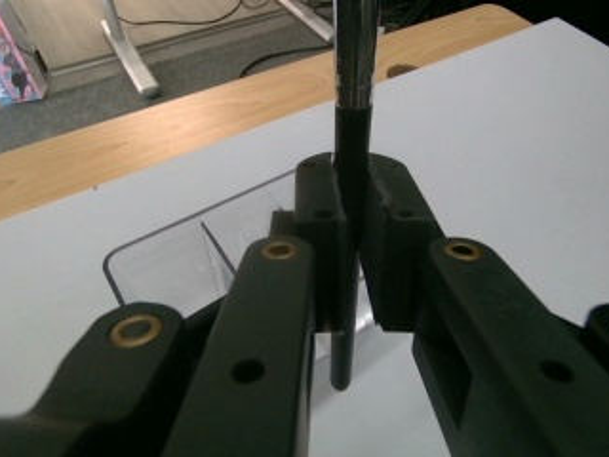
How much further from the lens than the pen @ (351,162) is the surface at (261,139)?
Approx. 10.4in.
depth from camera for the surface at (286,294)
Approx. 2.7in.
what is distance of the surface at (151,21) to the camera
Approx. 65.8in.
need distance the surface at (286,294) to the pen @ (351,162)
Approx. 1.8in.
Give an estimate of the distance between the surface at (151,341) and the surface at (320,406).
Approx. 7.6in.
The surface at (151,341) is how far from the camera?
Approx. 2.4in.
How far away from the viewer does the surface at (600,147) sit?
Approx. 15.0in.
